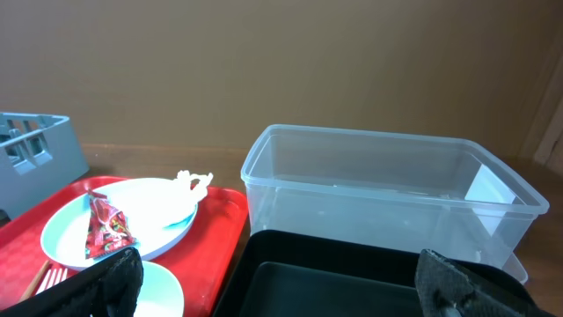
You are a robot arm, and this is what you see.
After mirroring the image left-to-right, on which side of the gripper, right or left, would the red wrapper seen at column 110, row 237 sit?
Right
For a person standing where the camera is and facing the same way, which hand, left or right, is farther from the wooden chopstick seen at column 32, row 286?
Right
